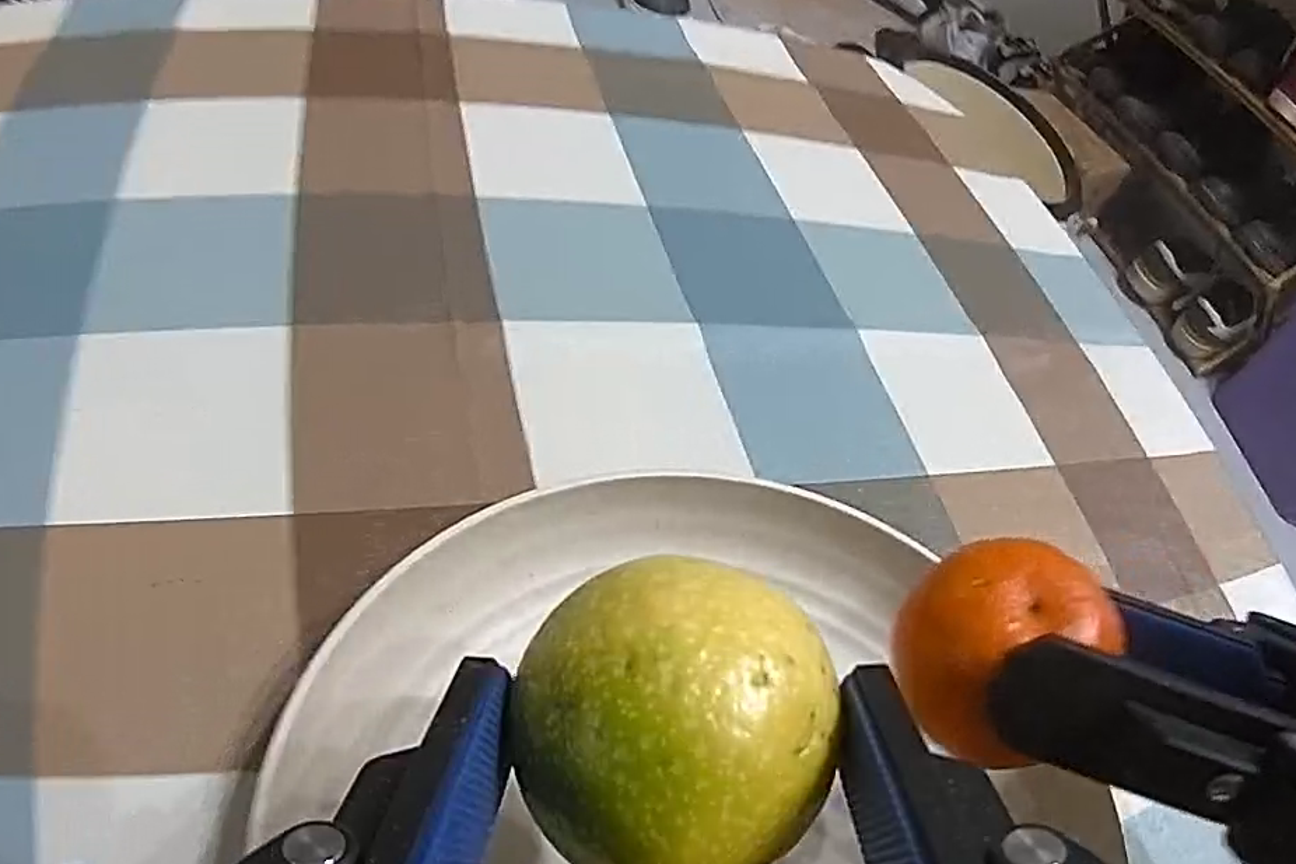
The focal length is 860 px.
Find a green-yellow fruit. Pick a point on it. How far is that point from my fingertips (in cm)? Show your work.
Where the fingertips would meet: pixel (674, 683), depth: about 13.1 cm
Green-yellow fruit: pixel (675, 730), depth: about 10.2 cm
Forward = object depth - fingertip depth = 10.2 - 13.1 = -2.9 cm
Right of the fingertips: about 0.0 cm
Down from the fingertips: about -0.1 cm
Straight-line distance = sqrt(forward^2 + right^2 + down^2) = sqrt((-2.9)^2 + 0.0^2 + (-0.1)^2) = 2.9 cm
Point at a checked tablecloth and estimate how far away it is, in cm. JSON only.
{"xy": [168, 310], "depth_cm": 24.8}
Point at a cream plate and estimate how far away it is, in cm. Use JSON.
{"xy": [420, 618], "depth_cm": 19.8}
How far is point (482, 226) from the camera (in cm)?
31.7
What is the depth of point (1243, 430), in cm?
138.5
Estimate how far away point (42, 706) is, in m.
0.166
